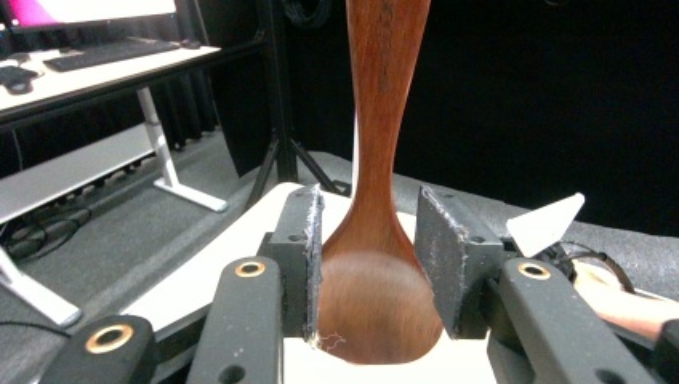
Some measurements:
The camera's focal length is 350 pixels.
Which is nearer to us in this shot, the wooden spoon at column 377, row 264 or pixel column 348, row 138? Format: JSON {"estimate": "wooden spoon at column 377, row 264"}
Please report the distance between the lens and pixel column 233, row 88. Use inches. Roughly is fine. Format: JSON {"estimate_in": 60}
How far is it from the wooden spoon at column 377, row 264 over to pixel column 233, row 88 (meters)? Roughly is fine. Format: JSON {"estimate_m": 1.55}
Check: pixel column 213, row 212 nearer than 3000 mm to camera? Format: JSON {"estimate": true}
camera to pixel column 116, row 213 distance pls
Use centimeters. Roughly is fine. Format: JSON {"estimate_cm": 181}
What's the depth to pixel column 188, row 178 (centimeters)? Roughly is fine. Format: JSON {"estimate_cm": 210}
